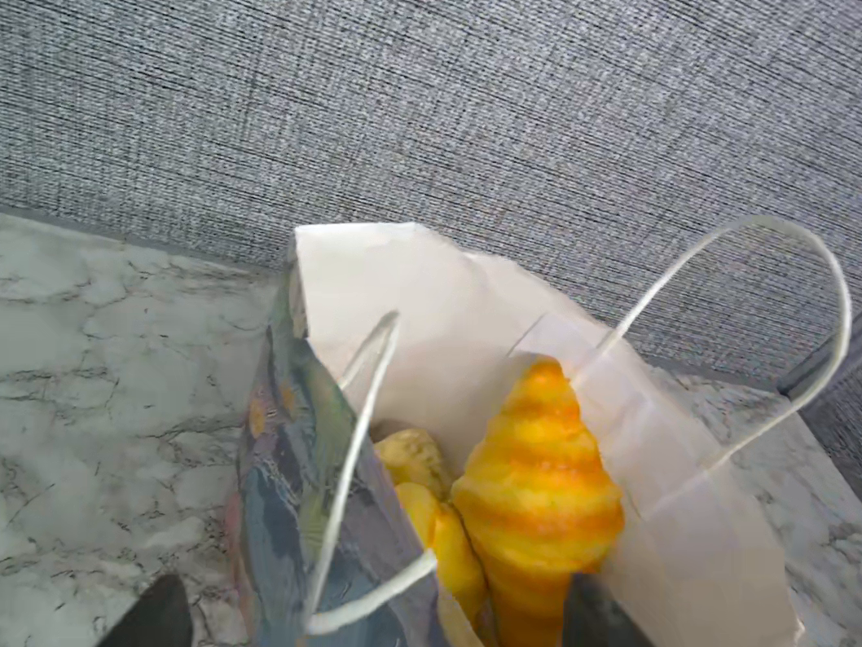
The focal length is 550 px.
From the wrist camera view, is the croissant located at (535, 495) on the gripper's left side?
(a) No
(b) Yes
a
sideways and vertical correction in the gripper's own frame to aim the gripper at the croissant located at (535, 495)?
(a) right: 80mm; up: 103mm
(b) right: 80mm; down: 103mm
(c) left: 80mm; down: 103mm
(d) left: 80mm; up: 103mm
b
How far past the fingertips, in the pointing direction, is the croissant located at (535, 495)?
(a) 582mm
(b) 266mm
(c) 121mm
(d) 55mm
c
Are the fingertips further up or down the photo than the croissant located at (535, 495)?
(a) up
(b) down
b
